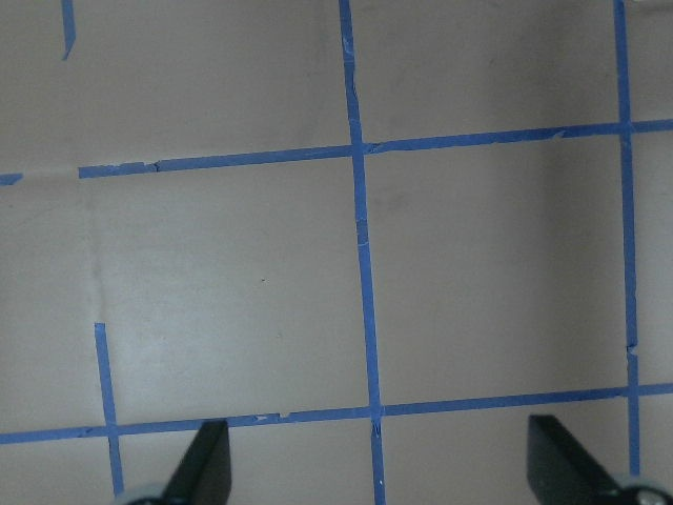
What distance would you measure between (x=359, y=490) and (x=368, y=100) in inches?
14.13

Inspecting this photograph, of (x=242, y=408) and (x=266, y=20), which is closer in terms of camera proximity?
(x=266, y=20)

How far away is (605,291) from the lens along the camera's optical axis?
443 millimetres

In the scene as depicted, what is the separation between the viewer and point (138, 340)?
44.9 cm

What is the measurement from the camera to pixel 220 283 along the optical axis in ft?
1.458

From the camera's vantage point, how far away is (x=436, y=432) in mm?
454

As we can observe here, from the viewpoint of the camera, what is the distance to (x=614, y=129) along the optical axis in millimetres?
431

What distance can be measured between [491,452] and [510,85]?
0.334 meters

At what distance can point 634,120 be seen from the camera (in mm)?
430

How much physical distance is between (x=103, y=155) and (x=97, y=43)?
0.319 feet

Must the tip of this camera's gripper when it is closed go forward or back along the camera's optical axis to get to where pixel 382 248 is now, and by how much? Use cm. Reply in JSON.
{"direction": "forward", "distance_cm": 28.1}

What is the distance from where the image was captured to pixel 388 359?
449mm

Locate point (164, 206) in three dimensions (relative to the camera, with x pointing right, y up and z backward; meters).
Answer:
(-0.156, 0.041, -0.439)

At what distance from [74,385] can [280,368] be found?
192 mm

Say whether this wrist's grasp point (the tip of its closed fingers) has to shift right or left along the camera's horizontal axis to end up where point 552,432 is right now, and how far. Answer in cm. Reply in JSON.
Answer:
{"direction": "right", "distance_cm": 4.5}

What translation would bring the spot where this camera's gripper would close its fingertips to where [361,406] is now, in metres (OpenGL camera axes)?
(0.009, -0.085, -0.293)

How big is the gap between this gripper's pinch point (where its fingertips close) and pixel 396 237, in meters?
0.292

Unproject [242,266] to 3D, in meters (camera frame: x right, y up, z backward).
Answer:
(-0.087, -0.013, -0.443)

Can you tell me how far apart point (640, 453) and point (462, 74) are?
38.7 cm

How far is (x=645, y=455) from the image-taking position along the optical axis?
455mm

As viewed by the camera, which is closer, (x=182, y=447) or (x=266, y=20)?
(x=266, y=20)

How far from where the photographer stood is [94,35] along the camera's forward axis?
16.84 inches

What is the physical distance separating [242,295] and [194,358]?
7.4 centimetres

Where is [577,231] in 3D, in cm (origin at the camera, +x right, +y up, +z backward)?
(21.4, 1.9, -43.9)
